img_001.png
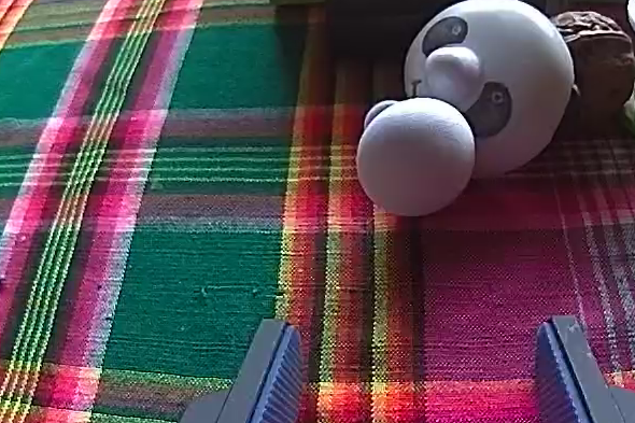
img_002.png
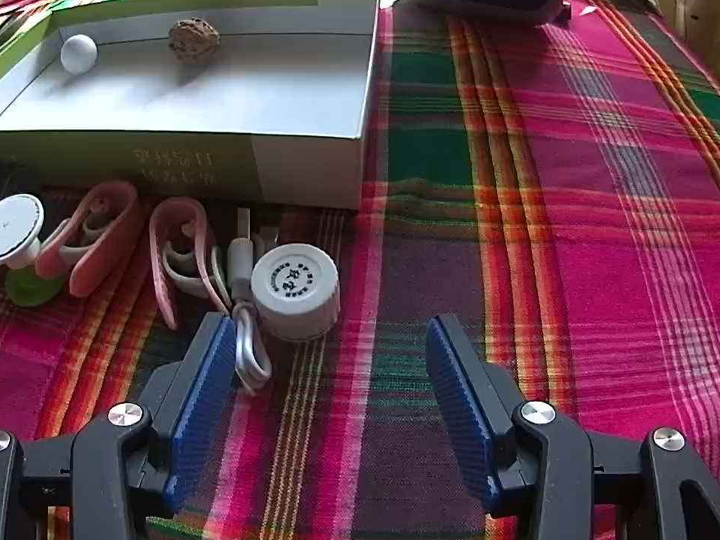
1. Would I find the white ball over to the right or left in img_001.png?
right
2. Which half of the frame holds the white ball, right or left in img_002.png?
left
